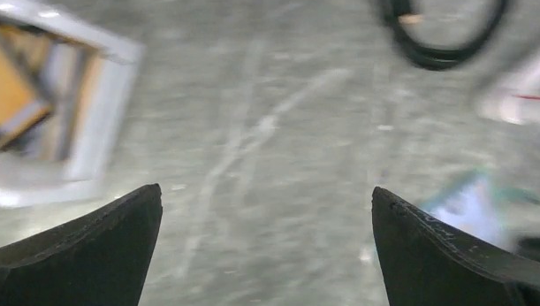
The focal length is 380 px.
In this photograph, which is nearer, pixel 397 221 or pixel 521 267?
pixel 521 267

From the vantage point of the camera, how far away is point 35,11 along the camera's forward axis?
21.4cm

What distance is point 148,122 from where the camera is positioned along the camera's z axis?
1.050 ft

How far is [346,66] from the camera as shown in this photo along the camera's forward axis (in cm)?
35.2

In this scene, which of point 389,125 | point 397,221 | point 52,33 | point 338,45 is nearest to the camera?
point 397,221

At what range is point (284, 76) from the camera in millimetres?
340

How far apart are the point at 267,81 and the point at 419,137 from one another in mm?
173

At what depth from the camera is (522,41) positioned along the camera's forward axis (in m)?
0.395

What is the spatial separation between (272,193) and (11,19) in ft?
0.800

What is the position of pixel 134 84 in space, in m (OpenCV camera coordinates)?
(-0.109, -0.055, 0.310)

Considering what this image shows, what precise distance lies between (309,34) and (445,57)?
141 mm

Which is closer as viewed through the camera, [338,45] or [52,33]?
[52,33]

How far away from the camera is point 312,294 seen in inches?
15.92

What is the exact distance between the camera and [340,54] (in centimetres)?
34.8

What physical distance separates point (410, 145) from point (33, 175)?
1.093 ft

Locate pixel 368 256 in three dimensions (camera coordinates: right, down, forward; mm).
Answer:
(107, 112, 411)

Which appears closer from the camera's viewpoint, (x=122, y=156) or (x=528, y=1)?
(x=122, y=156)

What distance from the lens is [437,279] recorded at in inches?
3.37

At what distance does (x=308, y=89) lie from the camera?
34.8cm

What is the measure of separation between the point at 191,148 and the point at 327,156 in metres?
0.129

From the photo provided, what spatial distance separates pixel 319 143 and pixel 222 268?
0.152m

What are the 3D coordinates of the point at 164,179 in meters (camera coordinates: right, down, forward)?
(-0.091, 0.023, 0.335)

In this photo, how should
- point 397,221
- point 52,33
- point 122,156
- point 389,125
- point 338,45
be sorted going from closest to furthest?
1. point 397,221
2. point 52,33
3. point 122,156
4. point 338,45
5. point 389,125
